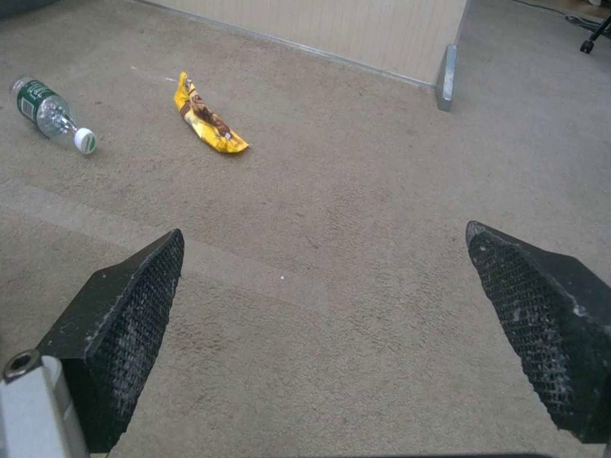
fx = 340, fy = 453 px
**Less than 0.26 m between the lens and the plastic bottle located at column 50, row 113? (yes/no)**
No

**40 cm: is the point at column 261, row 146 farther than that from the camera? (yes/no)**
Yes

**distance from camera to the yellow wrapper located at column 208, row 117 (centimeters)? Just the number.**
70.4

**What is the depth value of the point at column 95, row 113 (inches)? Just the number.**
27.5

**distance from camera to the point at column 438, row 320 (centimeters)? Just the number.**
52.0

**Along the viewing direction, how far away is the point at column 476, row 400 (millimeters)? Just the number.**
447

